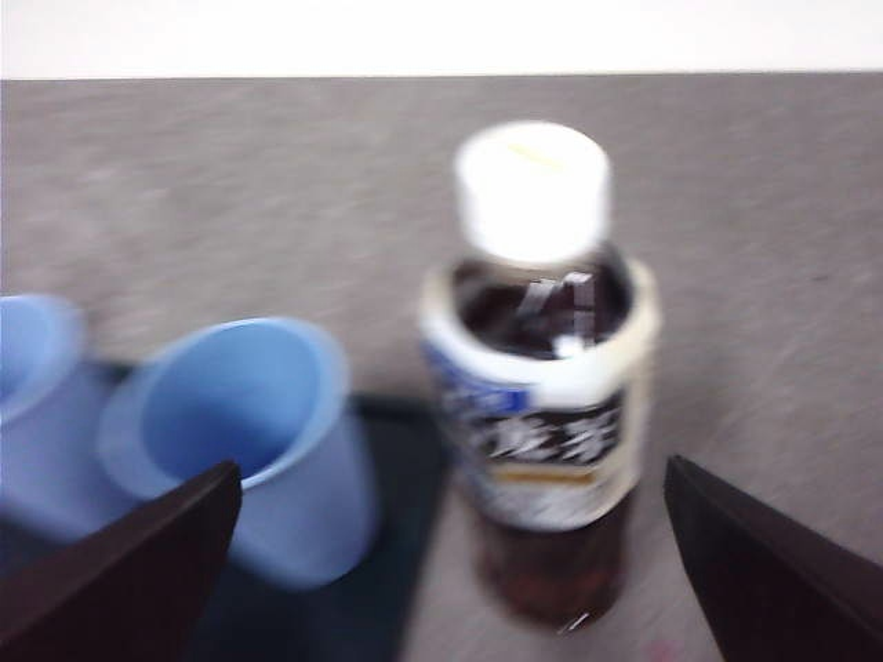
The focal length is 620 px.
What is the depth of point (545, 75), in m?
0.616
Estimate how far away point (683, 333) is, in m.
0.366
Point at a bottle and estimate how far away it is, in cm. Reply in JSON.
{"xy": [538, 327], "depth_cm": 14.0}
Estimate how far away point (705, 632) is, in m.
0.255
